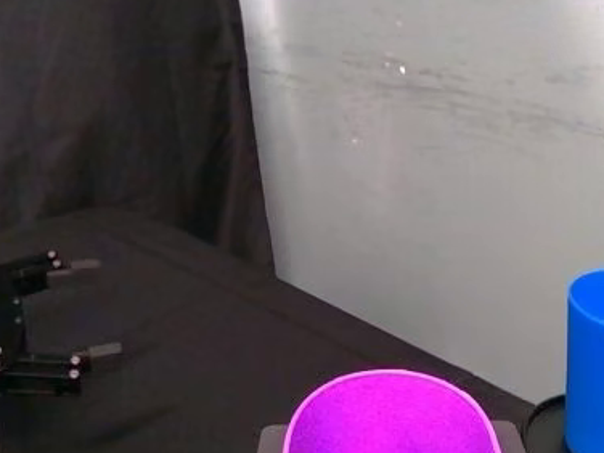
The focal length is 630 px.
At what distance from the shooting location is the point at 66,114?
2.804 ft

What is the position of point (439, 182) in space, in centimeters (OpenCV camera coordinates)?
(18.8, -6.0, 85.9)

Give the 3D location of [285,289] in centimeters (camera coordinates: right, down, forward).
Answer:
(-1.7, 6.7, 66.4)

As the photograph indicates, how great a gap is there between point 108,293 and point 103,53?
0.359 meters

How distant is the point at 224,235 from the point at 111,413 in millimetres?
593

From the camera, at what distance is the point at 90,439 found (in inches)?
18.09

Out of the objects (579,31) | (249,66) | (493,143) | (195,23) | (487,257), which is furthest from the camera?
(249,66)

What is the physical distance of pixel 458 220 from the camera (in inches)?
33.58

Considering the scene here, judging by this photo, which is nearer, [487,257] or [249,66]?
[487,257]

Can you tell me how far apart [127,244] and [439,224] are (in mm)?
416

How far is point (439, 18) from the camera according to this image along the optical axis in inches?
31.03

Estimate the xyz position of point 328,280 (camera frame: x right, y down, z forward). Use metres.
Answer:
(0.047, 0.094, 1.097)

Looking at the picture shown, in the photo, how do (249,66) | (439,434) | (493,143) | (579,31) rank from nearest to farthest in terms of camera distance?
(439,434) < (579,31) < (493,143) < (249,66)

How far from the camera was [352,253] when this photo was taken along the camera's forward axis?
40.55 inches

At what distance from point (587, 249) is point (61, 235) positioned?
0.647 meters

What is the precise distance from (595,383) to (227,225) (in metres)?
0.834

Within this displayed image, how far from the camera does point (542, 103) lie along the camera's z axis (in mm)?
716

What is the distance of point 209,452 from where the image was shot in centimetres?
44.3

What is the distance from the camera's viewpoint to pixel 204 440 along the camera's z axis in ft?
1.488

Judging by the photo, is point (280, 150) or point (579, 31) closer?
point (579, 31)

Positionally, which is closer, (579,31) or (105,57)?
(579,31)

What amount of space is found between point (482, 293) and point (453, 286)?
0.047 m

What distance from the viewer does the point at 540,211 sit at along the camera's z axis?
0.755 metres
